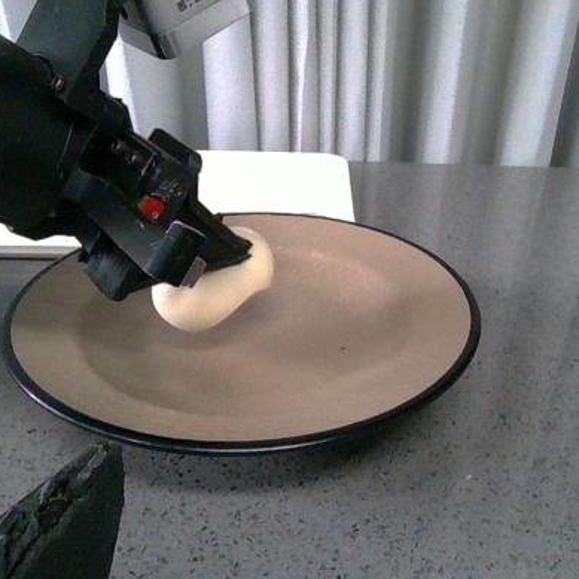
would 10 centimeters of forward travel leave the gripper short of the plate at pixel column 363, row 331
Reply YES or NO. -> YES
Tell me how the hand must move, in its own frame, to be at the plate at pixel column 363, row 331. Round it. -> 2 centimeters to the right / 9 centimeters down / 19 centimeters forward
